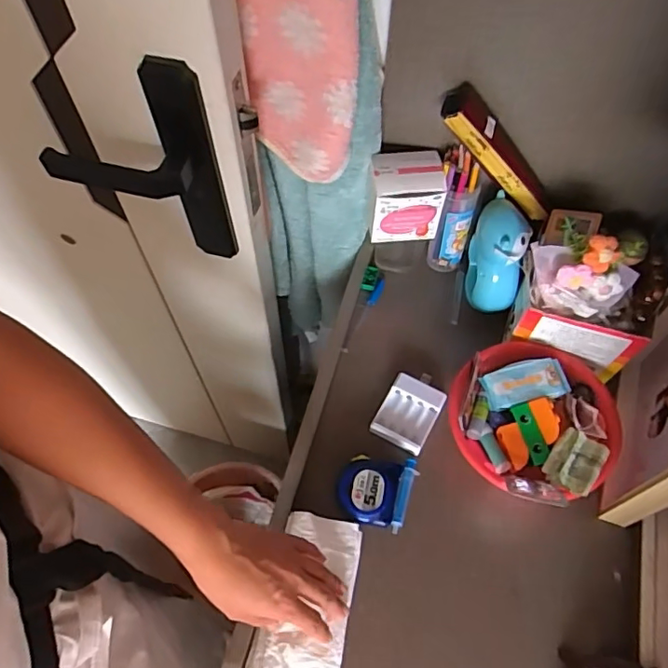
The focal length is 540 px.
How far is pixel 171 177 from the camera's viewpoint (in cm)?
47.2

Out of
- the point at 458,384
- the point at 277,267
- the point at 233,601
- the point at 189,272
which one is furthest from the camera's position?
the point at 277,267

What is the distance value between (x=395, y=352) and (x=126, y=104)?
1.302ft

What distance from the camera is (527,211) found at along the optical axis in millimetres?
631

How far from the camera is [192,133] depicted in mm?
472

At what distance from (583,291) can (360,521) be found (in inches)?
12.89

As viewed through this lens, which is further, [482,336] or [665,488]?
[482,336]

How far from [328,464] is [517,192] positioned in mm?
367

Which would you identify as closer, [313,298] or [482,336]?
[482,336]

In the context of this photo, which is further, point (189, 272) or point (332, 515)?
point (189, 272)

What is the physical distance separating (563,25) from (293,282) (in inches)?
17.60

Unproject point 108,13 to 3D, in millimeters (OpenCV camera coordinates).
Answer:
(-166, -235, 400)

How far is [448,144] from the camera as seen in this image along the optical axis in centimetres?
60.8

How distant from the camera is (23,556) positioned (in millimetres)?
316

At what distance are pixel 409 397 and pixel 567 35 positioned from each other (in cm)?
38.8

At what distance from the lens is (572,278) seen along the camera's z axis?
0.539 meters

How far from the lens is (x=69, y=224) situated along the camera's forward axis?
0.651m

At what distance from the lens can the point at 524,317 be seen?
1.925 feet

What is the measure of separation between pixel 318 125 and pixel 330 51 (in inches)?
2.94

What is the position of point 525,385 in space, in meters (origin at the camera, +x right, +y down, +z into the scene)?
(0.203, 0.055, 0.573)

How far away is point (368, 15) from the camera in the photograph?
0.493 m

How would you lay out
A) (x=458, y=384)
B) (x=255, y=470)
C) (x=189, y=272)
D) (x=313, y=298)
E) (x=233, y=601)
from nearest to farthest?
(x=233, y=601) → (x=458, y=384) → (x=189, y=272) → (x=313, y=298) → (x=255, y=470)

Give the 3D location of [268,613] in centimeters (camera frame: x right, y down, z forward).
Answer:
(-5.3, 22.6, 42.8)
